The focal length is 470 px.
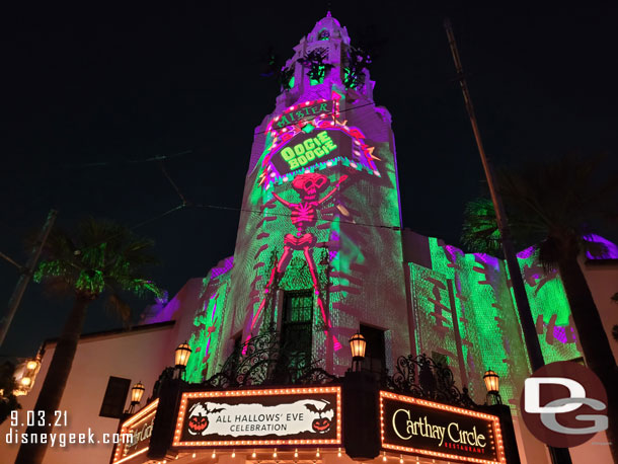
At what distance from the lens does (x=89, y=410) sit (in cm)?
2008

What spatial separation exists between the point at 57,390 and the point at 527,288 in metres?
18.7

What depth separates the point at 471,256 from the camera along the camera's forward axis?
68.9 ft

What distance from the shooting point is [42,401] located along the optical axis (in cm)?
1586

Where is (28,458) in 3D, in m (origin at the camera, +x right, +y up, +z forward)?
(-8.98, -7.26, 14.98)

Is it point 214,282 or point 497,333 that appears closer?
point 497,333

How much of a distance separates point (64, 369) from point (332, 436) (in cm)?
1118

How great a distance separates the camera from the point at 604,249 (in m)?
16.3

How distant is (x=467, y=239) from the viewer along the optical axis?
62.2ft

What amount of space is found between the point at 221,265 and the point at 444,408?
46.9ft

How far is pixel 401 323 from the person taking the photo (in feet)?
56.7

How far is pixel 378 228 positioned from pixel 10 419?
16757 millimetres

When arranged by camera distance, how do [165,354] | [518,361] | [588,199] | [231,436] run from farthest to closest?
1. [165,354]
2. [518,361]
3. [588,199]
4. [231,436]

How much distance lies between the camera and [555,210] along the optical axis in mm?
15305

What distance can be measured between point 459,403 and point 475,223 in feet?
27.3

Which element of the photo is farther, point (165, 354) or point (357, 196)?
point (165, 354)

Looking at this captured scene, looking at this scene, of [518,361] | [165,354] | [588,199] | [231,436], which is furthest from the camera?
[165,354]

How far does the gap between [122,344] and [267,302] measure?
962 centimetres

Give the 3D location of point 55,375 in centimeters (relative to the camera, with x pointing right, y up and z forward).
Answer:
(-888, -502, 1636)

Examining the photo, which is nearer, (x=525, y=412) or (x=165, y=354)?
(x=525, y=412)

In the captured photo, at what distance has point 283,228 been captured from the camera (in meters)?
18.8

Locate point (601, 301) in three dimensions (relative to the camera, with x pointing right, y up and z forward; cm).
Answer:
(1107, -263, 1770)

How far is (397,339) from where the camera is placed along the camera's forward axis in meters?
16.7
